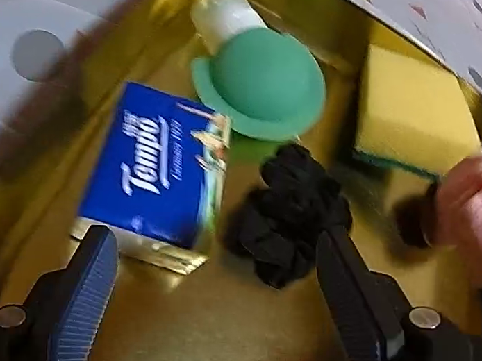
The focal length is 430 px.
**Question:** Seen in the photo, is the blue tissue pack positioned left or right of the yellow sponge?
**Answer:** Left.

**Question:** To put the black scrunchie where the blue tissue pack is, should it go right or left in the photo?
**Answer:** Left.

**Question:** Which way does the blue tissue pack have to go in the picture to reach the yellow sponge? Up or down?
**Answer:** Up.

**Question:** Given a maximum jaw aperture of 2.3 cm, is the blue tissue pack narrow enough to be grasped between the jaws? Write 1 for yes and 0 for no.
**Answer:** 0

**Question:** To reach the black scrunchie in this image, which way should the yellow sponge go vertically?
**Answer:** Down.

